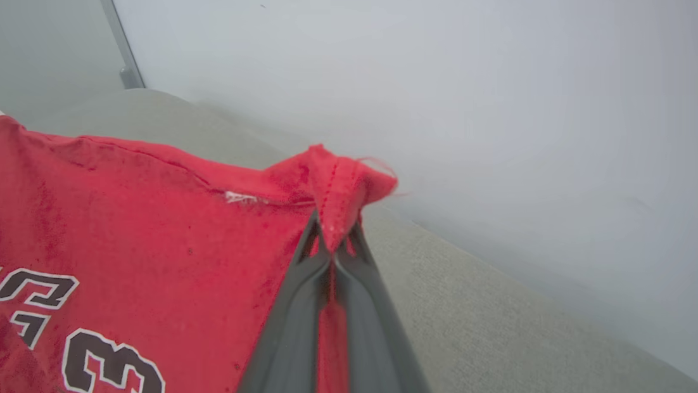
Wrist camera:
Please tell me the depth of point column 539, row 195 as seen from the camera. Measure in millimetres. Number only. 475
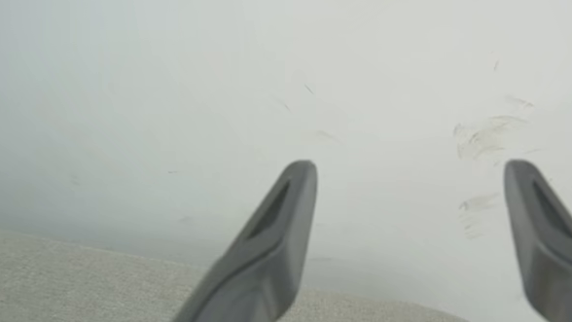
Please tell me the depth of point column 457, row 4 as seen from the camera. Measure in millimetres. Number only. 450
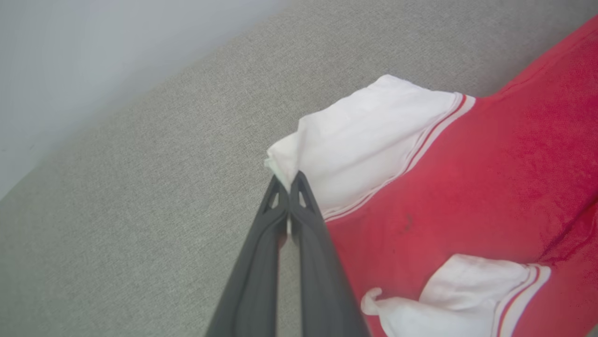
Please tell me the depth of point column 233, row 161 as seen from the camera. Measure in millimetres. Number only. 236
